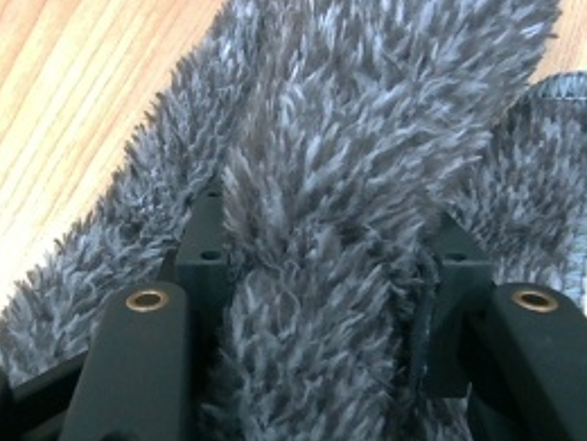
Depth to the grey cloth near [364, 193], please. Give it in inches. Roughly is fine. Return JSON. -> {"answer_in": 3}
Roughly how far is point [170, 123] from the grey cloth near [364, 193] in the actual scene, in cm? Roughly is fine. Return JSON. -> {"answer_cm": 5}
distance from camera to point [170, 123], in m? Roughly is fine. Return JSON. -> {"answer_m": 0.11}
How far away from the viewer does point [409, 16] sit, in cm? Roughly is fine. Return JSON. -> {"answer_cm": 9}
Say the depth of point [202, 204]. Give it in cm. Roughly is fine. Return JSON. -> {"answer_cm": 10}
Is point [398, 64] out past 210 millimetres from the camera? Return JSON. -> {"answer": false}
